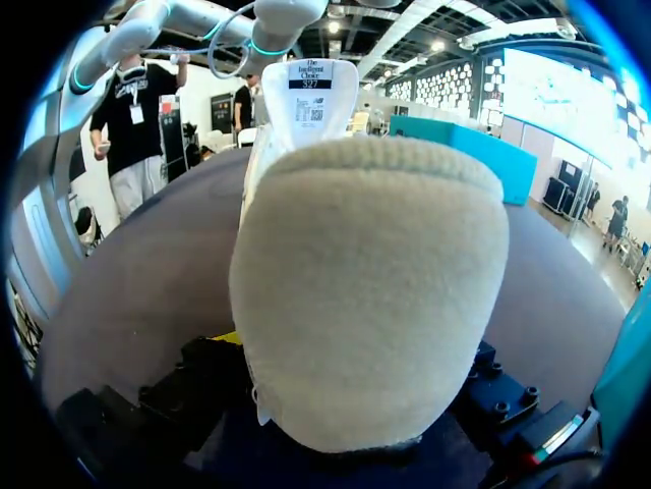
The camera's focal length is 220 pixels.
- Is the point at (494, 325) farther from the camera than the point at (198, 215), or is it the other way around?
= point at (198, 215)
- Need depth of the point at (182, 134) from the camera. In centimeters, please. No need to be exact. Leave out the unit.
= 208
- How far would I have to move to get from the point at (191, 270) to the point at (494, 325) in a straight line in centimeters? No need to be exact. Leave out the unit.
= 28
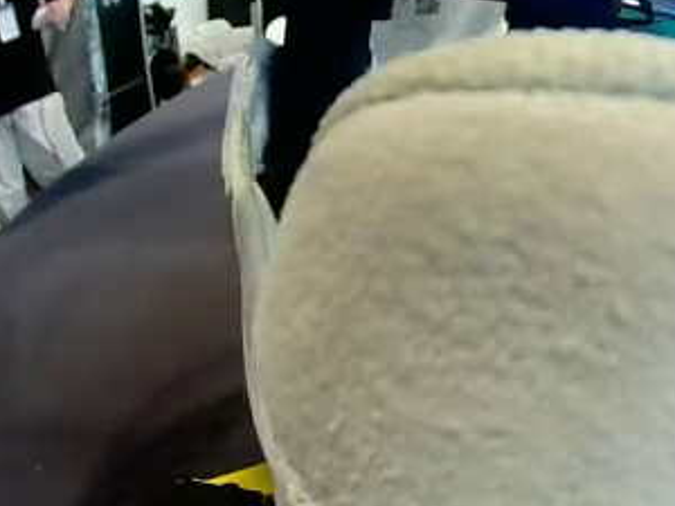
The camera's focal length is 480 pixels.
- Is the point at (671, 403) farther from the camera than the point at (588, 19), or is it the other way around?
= point at (588, 19)
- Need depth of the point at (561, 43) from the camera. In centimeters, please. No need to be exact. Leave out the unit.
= 4
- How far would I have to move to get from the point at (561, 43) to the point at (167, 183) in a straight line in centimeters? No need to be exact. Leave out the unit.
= 37
